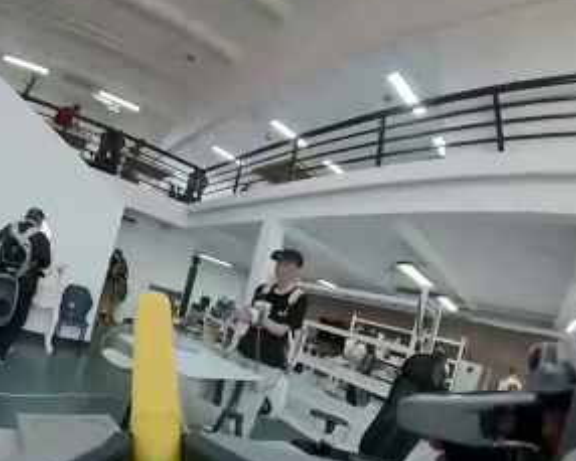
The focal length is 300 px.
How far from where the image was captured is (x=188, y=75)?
7020mm

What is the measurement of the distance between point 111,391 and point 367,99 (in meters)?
6.832

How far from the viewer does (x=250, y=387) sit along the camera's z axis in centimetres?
201.7

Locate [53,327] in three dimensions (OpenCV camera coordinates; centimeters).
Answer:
(-255.1, 104.6, 256.6)

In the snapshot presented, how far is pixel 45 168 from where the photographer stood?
112.18 inches

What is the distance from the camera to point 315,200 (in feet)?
13.258

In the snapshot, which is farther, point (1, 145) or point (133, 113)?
point (133, 113)

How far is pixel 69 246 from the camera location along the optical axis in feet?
10.072

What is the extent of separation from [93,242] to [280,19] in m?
5.431

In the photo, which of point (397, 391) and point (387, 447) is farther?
point (397, 391)

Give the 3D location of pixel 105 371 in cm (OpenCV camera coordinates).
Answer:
(-184.9, 150.3, 258.3)

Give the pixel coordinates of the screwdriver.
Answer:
(152, 441)

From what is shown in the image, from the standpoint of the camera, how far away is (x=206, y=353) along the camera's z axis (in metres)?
2.022

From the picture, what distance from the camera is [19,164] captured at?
8.490 ft

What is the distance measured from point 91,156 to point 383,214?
5010mm

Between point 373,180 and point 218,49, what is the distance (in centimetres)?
488.9

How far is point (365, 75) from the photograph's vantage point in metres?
5.999

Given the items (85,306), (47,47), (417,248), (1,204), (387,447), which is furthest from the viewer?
(47,47)
